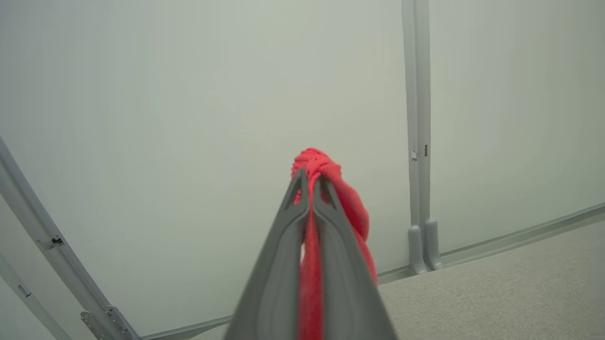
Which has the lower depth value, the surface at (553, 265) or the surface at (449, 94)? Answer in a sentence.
The surface at (553, 265) is in front.
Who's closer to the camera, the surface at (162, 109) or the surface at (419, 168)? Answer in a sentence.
The surface at (162, 109) is nearer the lens.
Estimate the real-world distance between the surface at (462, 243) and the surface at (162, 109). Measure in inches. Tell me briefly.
~33.6 inches
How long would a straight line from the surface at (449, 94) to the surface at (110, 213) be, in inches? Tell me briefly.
Around 31.5 inches.
